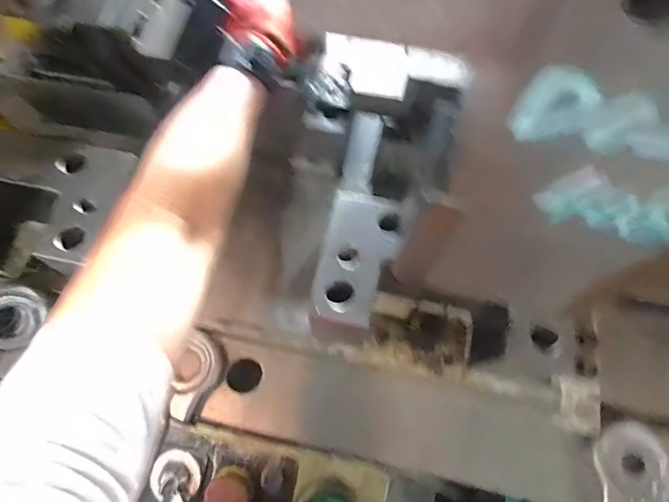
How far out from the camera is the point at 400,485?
115.4 centimetres

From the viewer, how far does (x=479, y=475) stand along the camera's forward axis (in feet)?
2.257

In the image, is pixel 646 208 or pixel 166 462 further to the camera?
pixel 166 462

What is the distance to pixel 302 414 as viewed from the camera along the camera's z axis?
0.564 metres

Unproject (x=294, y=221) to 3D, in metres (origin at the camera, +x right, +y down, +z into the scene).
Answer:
(-0.054, -0.038, 0.566)

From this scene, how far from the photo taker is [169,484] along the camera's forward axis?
508 mm

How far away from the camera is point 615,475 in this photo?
1.699ft

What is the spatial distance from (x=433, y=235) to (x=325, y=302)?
7.61 inches

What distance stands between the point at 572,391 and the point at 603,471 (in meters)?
0.190

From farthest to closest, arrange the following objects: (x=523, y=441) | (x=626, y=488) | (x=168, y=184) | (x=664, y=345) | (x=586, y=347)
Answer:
1. (x=523, y=441)
2. (x=664, y=345)
3. (x=626, y=488)
4. (x=586, y=347)
5. (x=168, y=184)

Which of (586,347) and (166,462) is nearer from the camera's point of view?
(586,347)

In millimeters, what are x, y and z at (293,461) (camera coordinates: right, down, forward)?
(-55, 279, 543)

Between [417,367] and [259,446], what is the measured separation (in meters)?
0.236

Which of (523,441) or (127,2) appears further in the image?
(523,441)

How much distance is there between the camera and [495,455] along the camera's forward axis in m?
0.683

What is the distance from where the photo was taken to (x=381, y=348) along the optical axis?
56.1 centimetres

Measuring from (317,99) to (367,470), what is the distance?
0.480m

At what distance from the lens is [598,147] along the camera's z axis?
5.20 inches

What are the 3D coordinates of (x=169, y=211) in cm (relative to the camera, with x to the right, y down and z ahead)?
(-11.0, -2.6, 27.9)

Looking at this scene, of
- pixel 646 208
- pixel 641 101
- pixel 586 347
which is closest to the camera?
pixel 641 101

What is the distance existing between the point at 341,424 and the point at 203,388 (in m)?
0.195

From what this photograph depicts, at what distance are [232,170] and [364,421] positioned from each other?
41.4cm

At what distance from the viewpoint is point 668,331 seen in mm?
579
